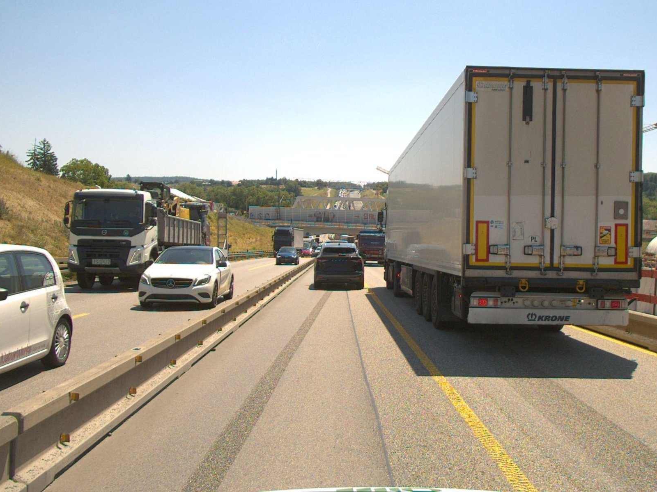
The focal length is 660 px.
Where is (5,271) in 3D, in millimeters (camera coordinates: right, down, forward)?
(-3672, 274, 7696)

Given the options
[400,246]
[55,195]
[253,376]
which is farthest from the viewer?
[55,195]

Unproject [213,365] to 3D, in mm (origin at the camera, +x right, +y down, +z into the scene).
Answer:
(-1430, 1425, 8346)

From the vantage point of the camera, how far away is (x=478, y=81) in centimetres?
894

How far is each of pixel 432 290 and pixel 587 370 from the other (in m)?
5.60

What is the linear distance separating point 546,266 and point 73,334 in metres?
6.23

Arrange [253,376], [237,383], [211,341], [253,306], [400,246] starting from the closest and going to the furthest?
1. [237,383]
2. [253,376]
3. [211,341]
4. [253,306]
5. [400,246]

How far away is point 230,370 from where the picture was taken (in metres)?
8.07

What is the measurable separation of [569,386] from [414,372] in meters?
1.80

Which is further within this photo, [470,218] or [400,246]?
[400,246]

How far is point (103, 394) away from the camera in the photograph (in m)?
5.24

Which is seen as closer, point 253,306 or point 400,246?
point 253,306

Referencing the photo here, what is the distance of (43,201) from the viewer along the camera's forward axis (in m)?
42.8

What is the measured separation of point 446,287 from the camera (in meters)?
11.5

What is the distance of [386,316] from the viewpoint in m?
14.4

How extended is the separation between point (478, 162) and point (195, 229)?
21.5 meters

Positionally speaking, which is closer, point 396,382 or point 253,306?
point 396,382

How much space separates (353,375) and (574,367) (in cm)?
300

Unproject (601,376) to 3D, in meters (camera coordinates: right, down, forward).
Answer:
(3.28, 1.49, 7.86)

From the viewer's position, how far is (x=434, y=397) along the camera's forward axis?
6.72 m

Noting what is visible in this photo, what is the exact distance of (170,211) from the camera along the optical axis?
24.6m

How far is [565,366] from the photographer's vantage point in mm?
8521

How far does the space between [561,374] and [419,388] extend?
2105mm
